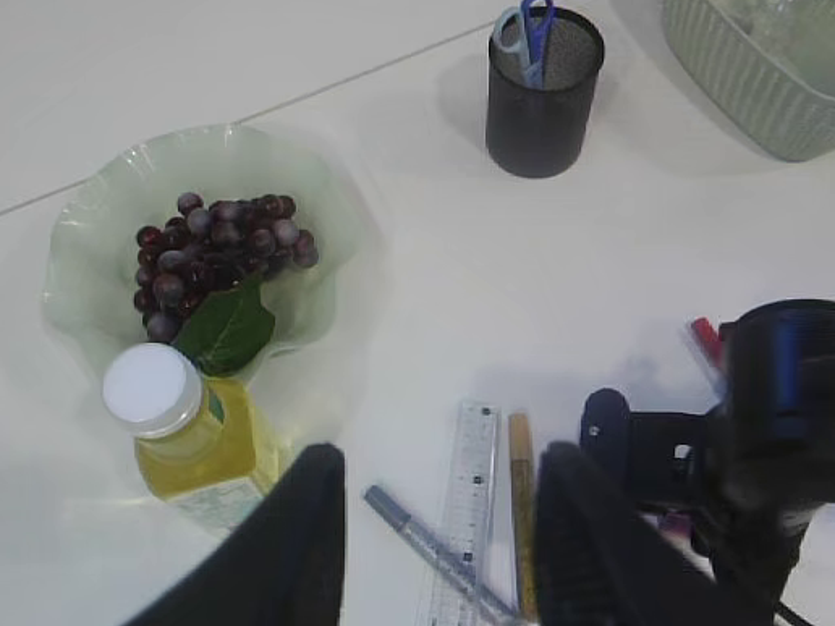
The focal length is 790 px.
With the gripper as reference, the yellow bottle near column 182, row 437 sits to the left.
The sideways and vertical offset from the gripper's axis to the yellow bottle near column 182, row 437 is 118 millimeters to the left and 126 millimeters down.
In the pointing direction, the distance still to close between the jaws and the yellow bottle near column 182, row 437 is 222 millimeters.
